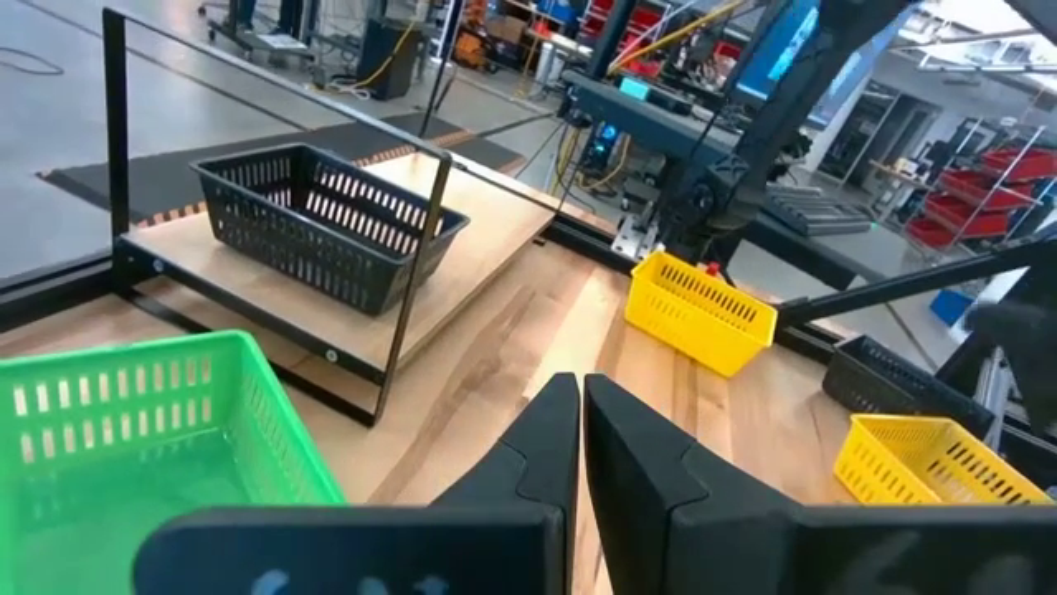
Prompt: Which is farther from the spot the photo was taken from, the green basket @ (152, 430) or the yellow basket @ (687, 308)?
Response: The yellow basket.

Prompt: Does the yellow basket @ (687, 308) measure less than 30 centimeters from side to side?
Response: Yes.

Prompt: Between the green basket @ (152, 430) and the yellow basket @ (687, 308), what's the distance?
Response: 43.7 centimeters.

